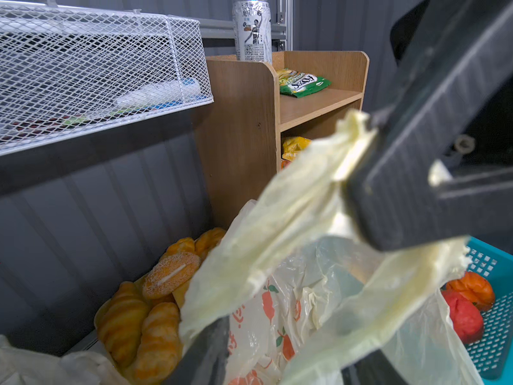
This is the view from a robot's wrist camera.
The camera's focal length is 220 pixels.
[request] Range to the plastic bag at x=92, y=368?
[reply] about 0.168 m
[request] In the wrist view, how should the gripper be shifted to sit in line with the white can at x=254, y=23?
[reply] left by 0.034 m / up by 0.152 m
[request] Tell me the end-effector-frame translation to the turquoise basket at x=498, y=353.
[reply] right by 0.296 m / down by 0.225 m / forward by 0.104 m
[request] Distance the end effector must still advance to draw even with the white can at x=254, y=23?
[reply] about 0.315 m
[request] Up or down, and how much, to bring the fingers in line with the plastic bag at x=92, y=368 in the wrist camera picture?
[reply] down by 0.102 m
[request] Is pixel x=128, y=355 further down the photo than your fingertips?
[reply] yes
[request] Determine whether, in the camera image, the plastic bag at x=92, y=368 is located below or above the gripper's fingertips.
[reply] below
